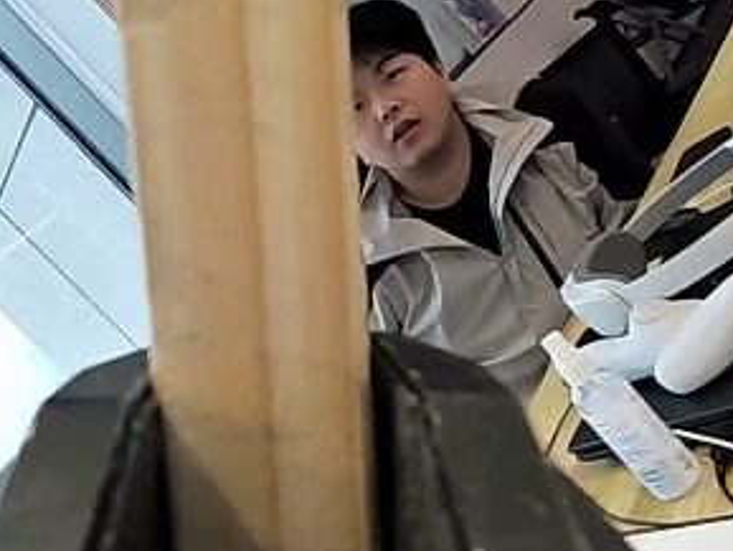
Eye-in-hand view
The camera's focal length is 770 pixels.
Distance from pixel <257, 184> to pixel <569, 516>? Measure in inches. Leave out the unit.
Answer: 1.6
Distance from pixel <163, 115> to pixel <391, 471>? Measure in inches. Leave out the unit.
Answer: 1.7
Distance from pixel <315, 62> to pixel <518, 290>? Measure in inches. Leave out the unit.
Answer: 40.1
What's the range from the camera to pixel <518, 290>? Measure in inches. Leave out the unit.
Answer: 42.2
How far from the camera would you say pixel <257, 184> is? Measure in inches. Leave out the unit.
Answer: 2.9
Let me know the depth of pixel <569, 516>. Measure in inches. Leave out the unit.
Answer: 2.6
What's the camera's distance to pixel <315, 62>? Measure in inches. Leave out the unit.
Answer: 3.0
